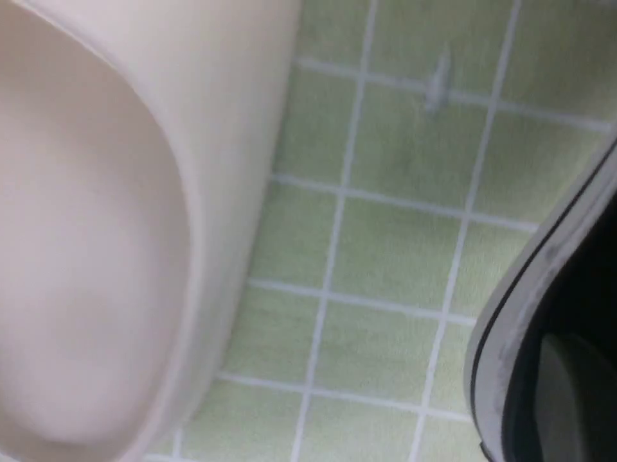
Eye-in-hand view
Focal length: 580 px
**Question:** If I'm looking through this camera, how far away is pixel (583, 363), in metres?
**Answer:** 0.098 m

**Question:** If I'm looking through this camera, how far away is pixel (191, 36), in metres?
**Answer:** 0.144 m

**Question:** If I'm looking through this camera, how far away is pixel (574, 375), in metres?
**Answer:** 0.095 m

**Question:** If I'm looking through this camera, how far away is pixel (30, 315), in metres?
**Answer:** 0.206 m

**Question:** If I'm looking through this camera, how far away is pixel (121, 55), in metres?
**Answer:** 0.128 m

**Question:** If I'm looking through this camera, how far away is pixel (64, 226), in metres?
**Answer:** 0.198 m

